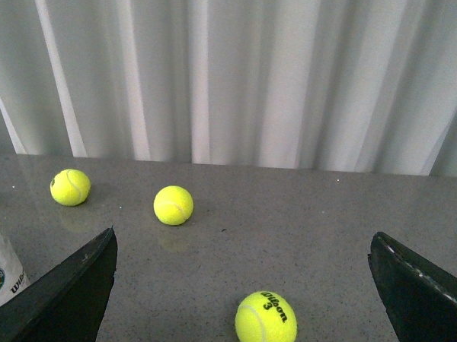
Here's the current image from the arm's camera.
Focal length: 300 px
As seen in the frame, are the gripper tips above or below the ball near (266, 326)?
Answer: above
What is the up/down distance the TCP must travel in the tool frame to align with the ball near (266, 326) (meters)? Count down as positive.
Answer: 0.228
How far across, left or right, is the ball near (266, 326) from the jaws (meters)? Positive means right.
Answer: 0.047
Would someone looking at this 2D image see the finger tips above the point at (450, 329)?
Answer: yes
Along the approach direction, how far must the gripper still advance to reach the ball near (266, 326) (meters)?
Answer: 0.115
